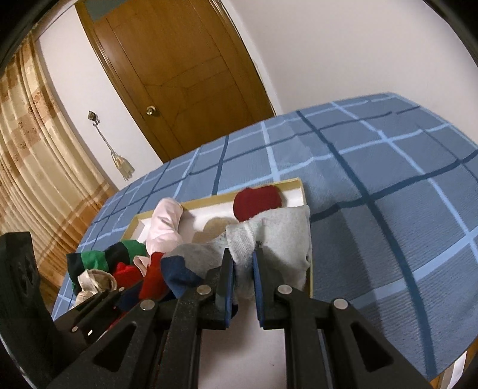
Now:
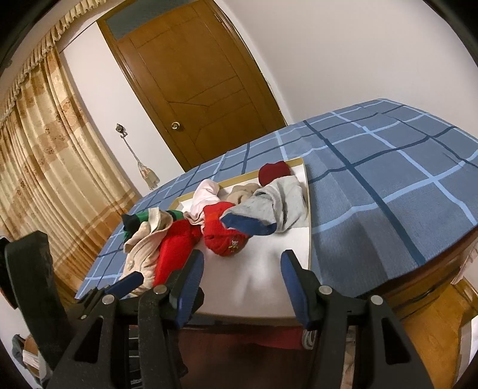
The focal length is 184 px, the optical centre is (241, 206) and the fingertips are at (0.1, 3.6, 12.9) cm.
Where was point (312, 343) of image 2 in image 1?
out of view
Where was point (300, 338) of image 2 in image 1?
out of view
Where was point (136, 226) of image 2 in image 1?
[80, 271]
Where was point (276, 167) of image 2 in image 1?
[259, 194]
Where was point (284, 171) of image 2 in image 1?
[271, 201]
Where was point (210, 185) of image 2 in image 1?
[168, 210]
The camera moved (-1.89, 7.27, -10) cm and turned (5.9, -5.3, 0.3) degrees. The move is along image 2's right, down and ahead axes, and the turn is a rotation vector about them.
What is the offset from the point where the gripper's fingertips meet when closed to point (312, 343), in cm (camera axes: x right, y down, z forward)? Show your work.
Match in image 1: out of view, so can't triangulate
Depth ≈ 19.2 cm
Right of the camera ≈ 10.1 cm
Down from the camera ≈ 19.4 cm
Offset = (right, down, depth) - fingertips = (10.1, 19.4, 19.2) - (0.1, 3.6, 12.9) = (10.0, 15.8, 6.3) cm
Would closing now pinch that exact spot? no
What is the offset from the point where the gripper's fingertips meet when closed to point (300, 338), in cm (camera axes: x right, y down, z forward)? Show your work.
Match in image 1: out of view, so can't triangulate
Depth ≈ 20.5 cm
Right of the camera ≈ 8.5 cm
Down from the camera ≈ 19.2 cm
Offset = (right, down, depth) - fingertips = (8.5, 19.2, 20.5) - (0.1, 3.6, 12.9) = (8.4, 15.6, 7.6) cm
Would closing now pinch that exact spot? no
